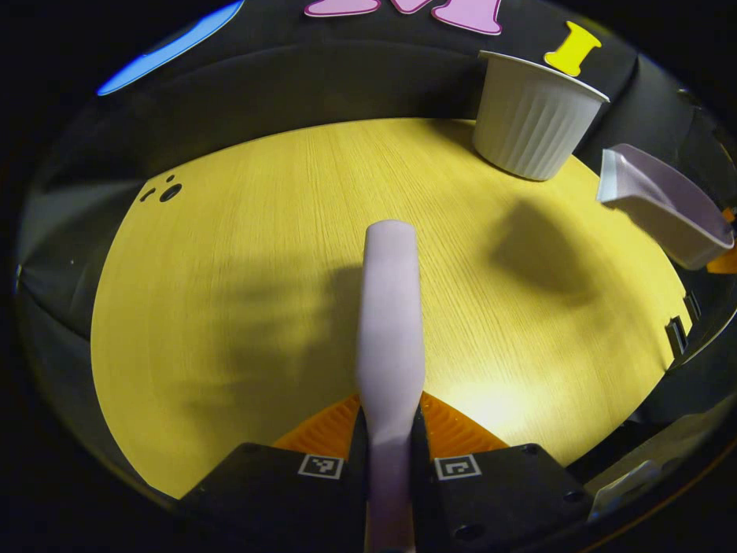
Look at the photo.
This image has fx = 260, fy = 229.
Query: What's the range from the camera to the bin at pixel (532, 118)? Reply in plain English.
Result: The range from the camera to the bin at pixel (532, 118) is 255 millimeters.
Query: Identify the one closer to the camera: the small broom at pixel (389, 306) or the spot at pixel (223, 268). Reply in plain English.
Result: The small broom at pixel (389, 306) and the spot at pixel (223, 268) differ in depth, and the closer of them is the small broom at pixel (389, 306).
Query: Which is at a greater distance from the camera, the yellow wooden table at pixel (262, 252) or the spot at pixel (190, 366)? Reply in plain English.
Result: In terms of distance to the camera, between the yellow wooden table at pixel (262, 252) and the spot at pixel (190, 366) the larger belongs to the yellow wooden table at pixel (262, 252).
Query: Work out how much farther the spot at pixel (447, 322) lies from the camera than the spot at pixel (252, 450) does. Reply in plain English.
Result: With the spot at pixel (252, 450) set to zero depth, the spot at pixel (447, 322) sits at 168 millimeters.
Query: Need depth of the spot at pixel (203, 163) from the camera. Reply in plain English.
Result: From the viewpoint of this photo, the spot at pixel (203, 163) is 390 millimeters away.
